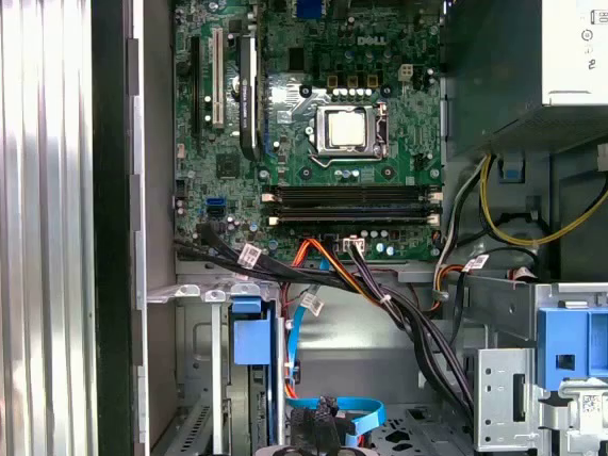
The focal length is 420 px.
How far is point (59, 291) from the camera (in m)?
0.405
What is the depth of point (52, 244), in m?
0.404
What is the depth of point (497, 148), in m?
0.349
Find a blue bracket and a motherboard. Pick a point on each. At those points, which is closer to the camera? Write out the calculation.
Blue bracket: at (580, 341), depth ≈ 23.4 cm
Motherboard: at (309, 98), depth ≈ 38.3 cm
Depths: 23.4 < 38.3
Answer: blue bracket
